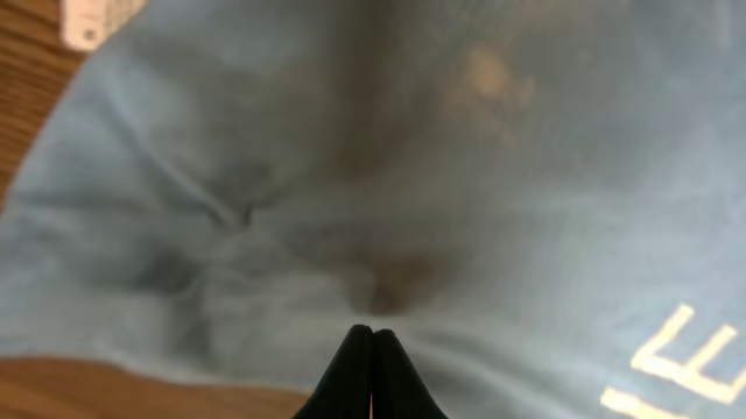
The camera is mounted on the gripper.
Laterally, the small paper tag lies away from the gripper tips by 6.4 cm to the left.
Pointing the TCP at the small paper tag means moving it in the image up.
The forward offset of the small paper tag from the gripper's fingertips along the approach axis is 2.7 cm.
